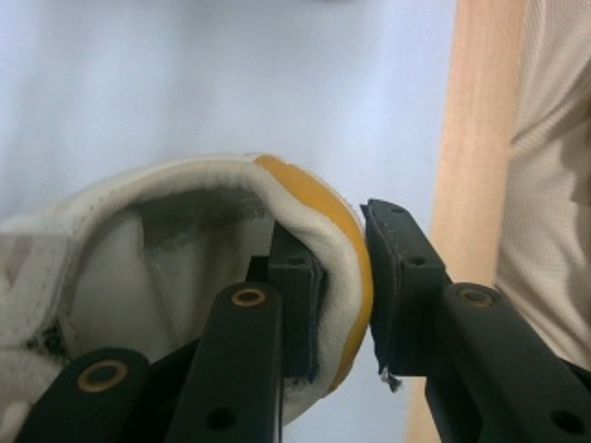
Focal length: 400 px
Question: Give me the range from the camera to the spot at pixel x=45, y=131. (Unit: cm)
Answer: 13.8 centimeters

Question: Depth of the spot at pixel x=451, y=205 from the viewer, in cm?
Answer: 17.4 centimeters

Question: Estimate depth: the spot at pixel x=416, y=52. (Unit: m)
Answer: 0.152 meters

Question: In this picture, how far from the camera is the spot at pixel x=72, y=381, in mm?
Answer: 55 millimeters

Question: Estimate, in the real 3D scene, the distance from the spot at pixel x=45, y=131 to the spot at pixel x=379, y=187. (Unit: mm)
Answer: 119 millimeters

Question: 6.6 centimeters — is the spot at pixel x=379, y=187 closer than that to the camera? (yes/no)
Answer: No

